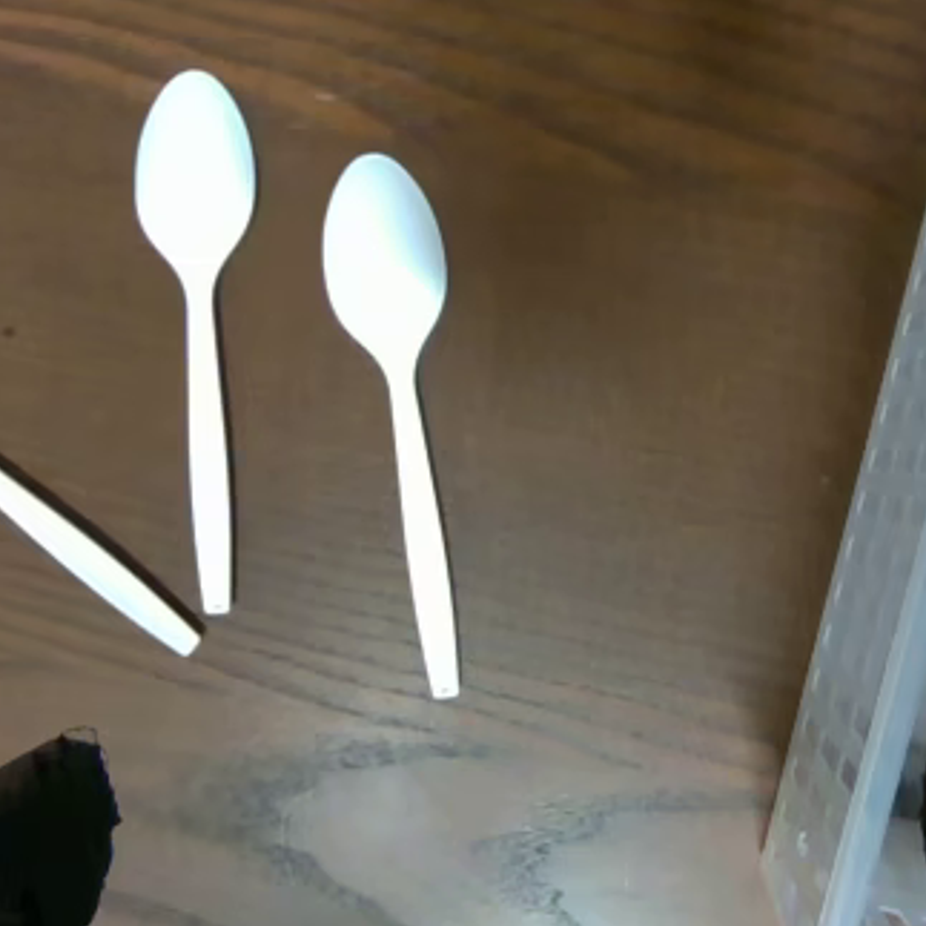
Operator: Say whether the white spoon @ x=196, y=173 is less than 50 cm from the pincer tips. Return a boolean.
Robot: True
